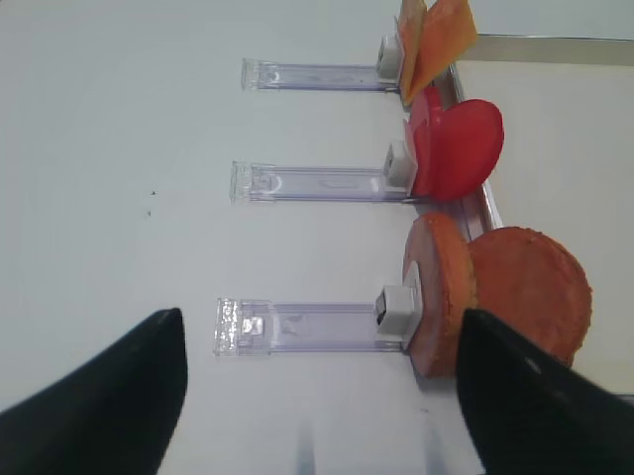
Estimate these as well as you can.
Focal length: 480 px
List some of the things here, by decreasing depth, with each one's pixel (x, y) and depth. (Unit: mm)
- clear plastic rail: [257, 74]; 482 mm
- white plastic block: [389, 58]; 459 mm
- orange flat piece: [449, 29]; 415 mm
- clear plastic rail: [249, 182]; 403 mm
- white plastic block: [399, 167]; 377 mm
- red heart-shaped object: [458, 147]; 360 mm
- clear plastic rail: [243, 327]; 329 mm
- white plastic block: [398, 310]; 295 mm
- brown round disc: [524, 277]; 283 mm
- brown round disc: [435, 242]; 265 mm

